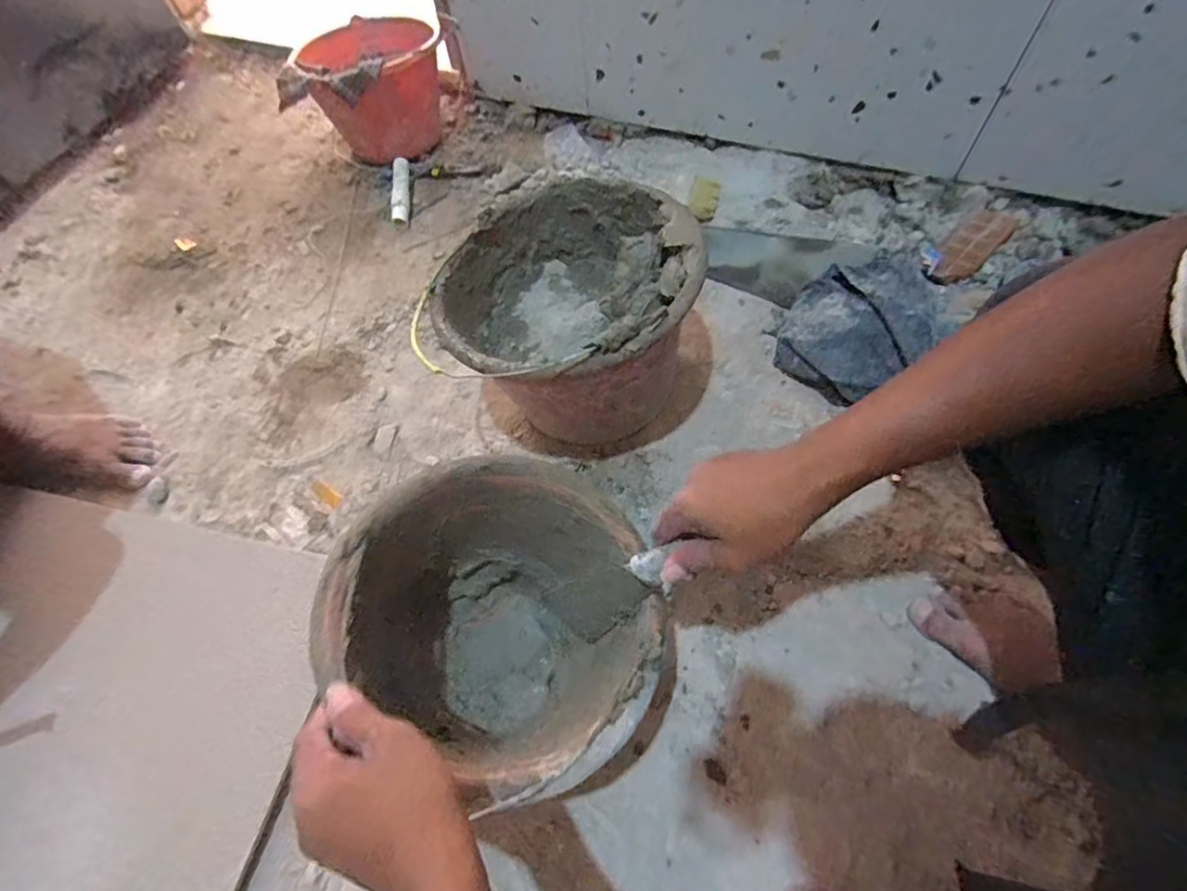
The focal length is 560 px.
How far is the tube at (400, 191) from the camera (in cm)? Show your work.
Endpoints: (401, 157), (400, 224)
Real size ~ 11.5 cm
Size in pixels = sqrt((401 - 400)**2 + (224 - 157)**2) = 67 px
Distance from the camera = focal length * real size / size in pixels = 560 * 11.5 / 67 = 96.1 cm
